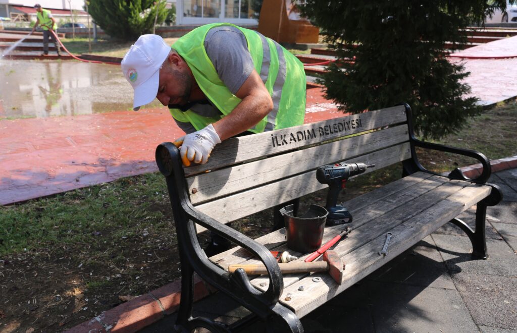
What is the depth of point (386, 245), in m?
2.370
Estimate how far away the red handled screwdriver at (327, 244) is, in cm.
233.8
